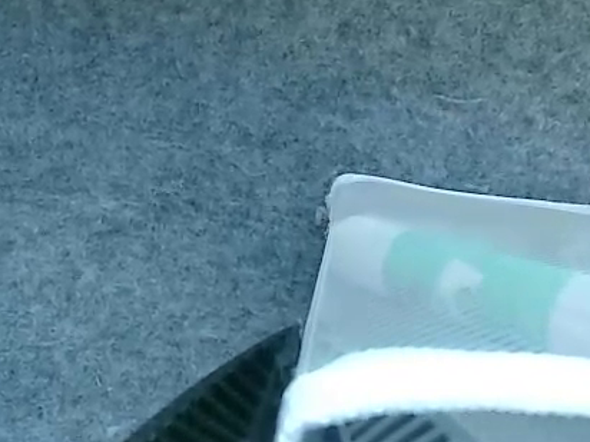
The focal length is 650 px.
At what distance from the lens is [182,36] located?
0.286m

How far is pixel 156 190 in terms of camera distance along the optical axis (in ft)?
0.936

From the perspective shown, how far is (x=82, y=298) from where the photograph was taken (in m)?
0.286

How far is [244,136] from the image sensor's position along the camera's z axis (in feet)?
0.931

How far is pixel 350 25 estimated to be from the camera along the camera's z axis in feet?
0.926

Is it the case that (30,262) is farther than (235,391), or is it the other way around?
(30,262)

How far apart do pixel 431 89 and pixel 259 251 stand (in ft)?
0.334

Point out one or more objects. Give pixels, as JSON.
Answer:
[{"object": "pouch", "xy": [509, 396]}]

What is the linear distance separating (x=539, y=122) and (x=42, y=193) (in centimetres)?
21.7

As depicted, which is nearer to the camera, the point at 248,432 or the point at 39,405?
the point at 248,432

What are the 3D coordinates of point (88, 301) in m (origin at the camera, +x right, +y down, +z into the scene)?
(-0.090, 0.035, 0.286)

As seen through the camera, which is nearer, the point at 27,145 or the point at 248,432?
the point at 248,432

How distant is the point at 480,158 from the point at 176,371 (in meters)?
0.161

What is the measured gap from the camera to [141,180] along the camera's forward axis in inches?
11.25

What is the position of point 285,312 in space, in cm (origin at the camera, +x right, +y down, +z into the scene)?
(-0.4, 4.0, 28.1)

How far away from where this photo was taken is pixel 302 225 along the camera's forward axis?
0.924ft

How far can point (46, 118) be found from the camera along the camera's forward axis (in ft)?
0.946

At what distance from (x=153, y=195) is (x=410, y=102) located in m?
0.118
